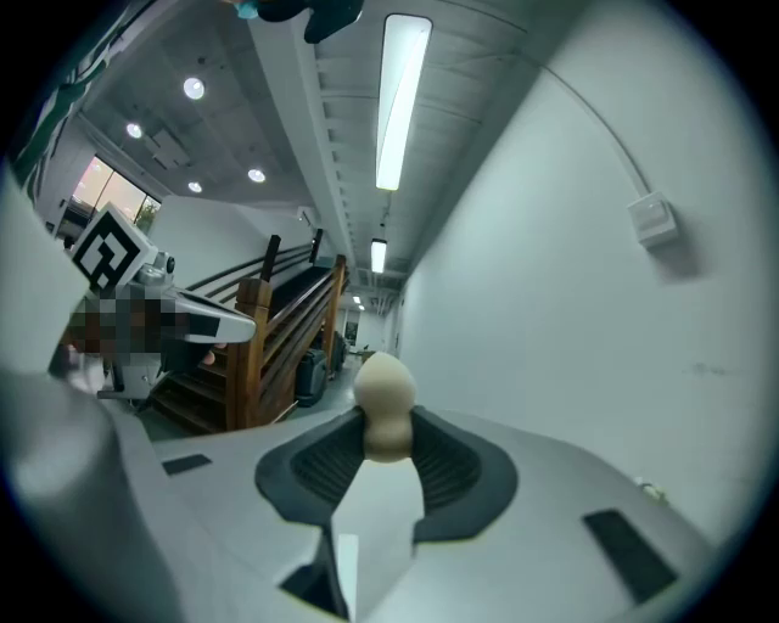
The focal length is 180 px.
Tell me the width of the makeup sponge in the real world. About 31 millimeters.
